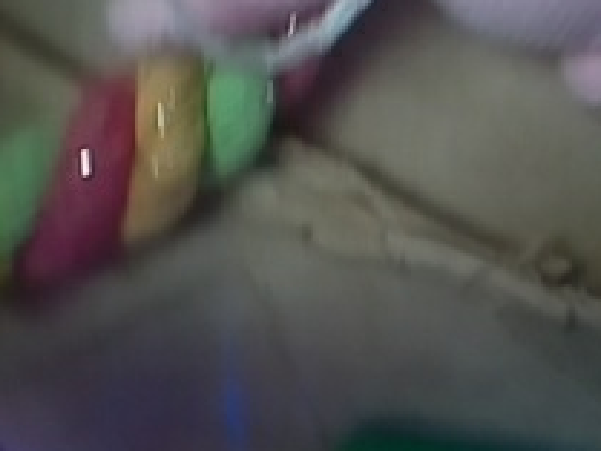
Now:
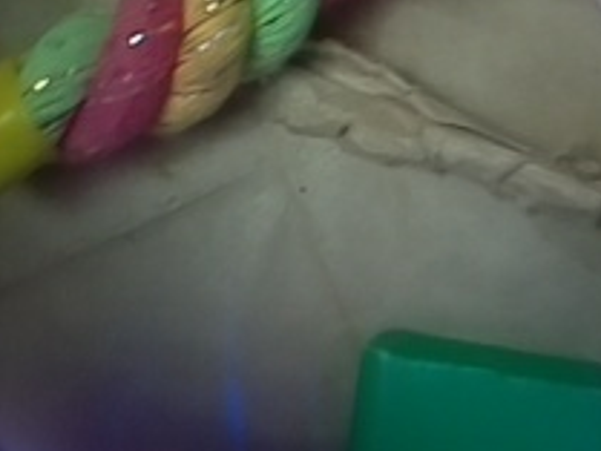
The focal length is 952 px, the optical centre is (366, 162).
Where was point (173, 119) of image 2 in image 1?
[130, 237]
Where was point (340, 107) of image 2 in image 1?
[302, 208]
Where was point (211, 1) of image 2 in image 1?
[161, 122]
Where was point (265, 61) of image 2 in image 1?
[223, 174]
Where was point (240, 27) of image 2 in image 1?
[192, 146]
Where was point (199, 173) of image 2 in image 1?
[163, 272]
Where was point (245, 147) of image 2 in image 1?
[209, 245]
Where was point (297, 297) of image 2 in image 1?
[265, 396]
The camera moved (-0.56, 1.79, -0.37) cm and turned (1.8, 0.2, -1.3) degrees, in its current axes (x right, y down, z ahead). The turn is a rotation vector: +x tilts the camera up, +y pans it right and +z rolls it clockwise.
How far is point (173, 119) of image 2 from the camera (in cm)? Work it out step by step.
Same point in image 1: (130, 237)
Lens distortion: small
Corrected for the turn = (130, 237) rotated by (-1.8, -0.2, 1.3) degrees = (124, 262)
Disparity in y = 262 − 119 = 143 px
Pixels from centre = 262 − 162 = 100 px
Depth = (focal length × move down − pixels from centre × move ahead) ÷ disparity = (952 × 1.79 − 100 × (-0.37)) ÷ 143 = (1704.08 − (-37)) ÷ 143 = 1741.08 ÷ 143 = 12.2 cm
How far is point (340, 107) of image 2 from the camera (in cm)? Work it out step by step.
Same point in image 1: (302, 208)
Lens distortion: small
Corrected for the turn = (302, 208) rotated by (-1.8, -0.2, 1.3) degrees = (297, 237)
Disparity in y = 237 − 107 = 130 px
Pixels from centre = 237 − 162 = 75 px
Depth = (focal length × move down − pixels from centre × move ahead) ÷ disparity = (952 × 1.79 − 75 × (-0.37)) ÷ 130 = (1704.08 − (-27.75)) ÷ 130 = 1731.83 ÷ 130 = 13.3 cm
